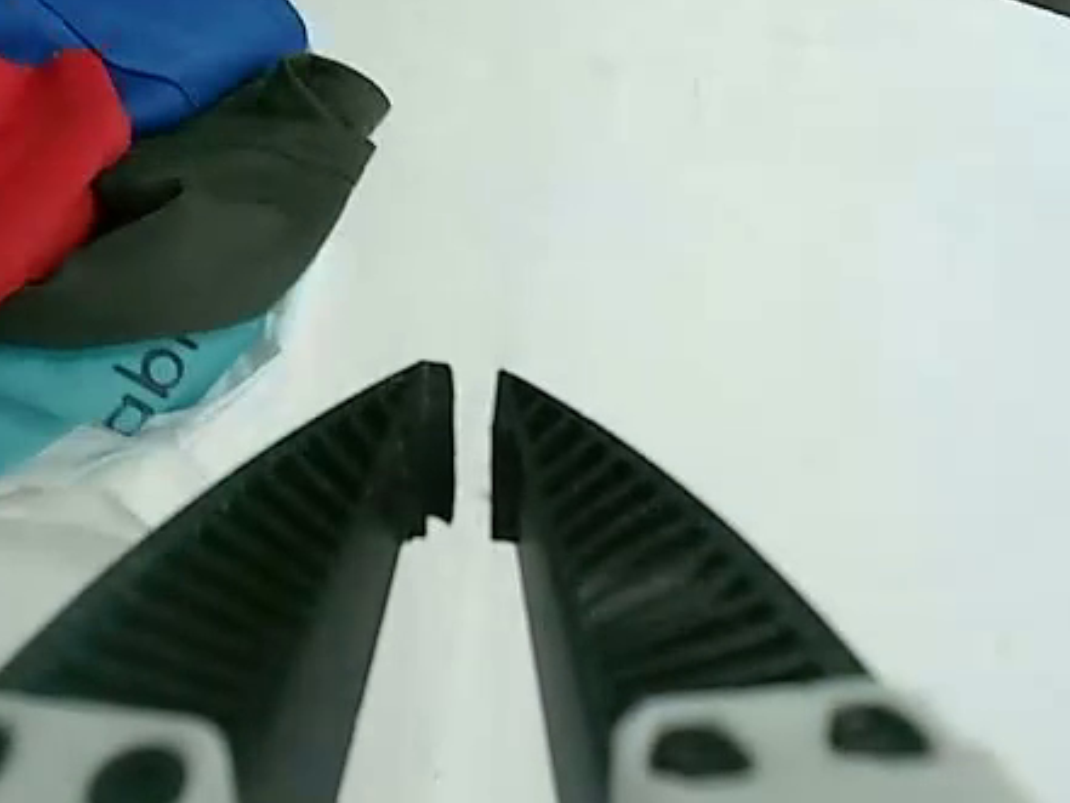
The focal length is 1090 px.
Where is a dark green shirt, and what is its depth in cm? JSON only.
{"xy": [202, 219], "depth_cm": 28.0}
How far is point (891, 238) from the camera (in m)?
0.451
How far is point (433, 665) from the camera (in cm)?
32.7
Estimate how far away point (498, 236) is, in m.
0.400
